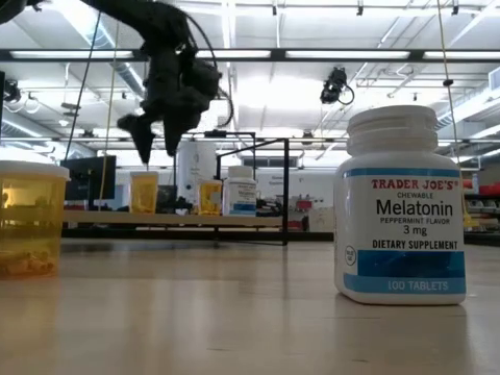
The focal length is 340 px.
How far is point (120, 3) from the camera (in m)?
0.556
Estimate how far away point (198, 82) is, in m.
0.636
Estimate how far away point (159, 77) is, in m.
0.577
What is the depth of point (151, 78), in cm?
58.7
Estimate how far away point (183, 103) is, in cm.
54.5
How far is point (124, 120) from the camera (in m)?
0.604
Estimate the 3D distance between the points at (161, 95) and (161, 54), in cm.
8.4
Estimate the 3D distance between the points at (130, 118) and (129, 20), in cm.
16.7
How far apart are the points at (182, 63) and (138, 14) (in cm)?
11.0
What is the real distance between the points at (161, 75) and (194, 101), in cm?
9.4
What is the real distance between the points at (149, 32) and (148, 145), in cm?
20.2
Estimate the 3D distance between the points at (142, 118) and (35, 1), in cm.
23.4
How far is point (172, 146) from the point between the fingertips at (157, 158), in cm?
3.9
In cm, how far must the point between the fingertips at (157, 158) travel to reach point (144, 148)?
4.1
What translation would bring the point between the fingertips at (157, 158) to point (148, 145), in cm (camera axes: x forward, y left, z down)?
3.3, 2.4, -2.7
